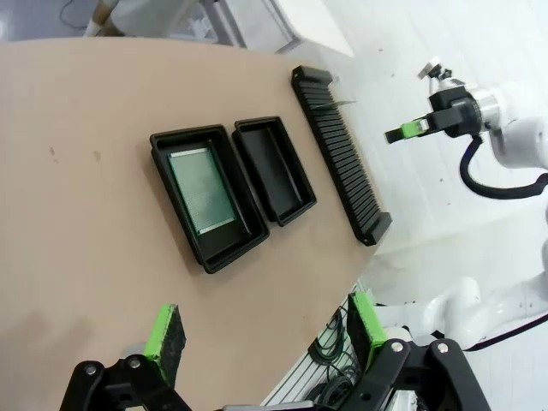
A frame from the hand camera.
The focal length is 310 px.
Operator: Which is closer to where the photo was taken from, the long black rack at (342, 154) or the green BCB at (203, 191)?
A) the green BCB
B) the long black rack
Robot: A) the green BCB
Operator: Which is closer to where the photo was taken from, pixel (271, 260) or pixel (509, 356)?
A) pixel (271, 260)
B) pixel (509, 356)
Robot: A) pixel (271, 260)
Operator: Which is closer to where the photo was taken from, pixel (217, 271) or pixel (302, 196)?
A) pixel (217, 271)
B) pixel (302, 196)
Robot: A) pixel (217, 271)
